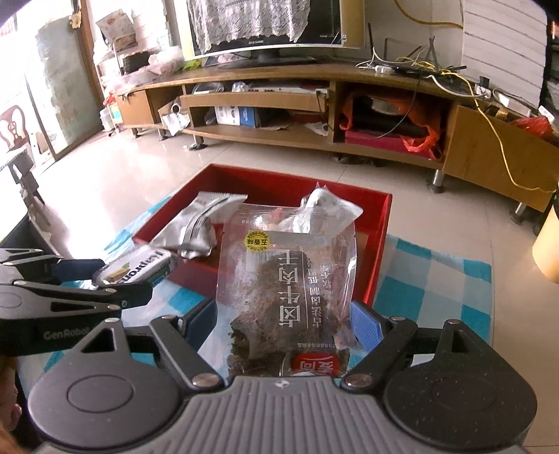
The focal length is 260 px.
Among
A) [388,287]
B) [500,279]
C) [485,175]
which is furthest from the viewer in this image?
[485,175]

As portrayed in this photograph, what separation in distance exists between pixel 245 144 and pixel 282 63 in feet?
1.435

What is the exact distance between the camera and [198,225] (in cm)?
26.2

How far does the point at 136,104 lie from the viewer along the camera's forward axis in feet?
4.105

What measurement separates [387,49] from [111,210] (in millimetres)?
1372

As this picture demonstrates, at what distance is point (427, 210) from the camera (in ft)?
2.532

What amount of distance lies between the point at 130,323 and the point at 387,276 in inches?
13.21

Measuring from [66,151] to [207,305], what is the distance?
284.2 cm

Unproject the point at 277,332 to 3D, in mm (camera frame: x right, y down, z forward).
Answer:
(-2, 45, 125)

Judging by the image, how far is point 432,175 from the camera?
34.16 inches

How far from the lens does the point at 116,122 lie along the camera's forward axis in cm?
171.0

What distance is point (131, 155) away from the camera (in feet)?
4.423

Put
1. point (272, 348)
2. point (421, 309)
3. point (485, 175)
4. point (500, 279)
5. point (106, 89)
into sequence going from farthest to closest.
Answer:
point (106, 89)
point (485, 175)
point (500, 279)
point (421, 309)
point (272, 348)

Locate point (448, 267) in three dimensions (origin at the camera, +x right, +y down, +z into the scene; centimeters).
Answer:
(23.2, 3.5, 30.8)

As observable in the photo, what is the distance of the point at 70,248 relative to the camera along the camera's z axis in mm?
824

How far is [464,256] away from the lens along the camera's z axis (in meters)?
0.631

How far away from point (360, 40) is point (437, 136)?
0.450 metres

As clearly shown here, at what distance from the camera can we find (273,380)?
0.056 meters

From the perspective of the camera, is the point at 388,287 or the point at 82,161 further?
the point at 82,161

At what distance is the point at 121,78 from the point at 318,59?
1.238 metres

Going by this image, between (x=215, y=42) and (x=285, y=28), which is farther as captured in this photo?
(x=215, y=42)

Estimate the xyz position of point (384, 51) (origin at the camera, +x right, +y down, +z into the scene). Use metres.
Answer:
(0.430, -0.799, 0.810)
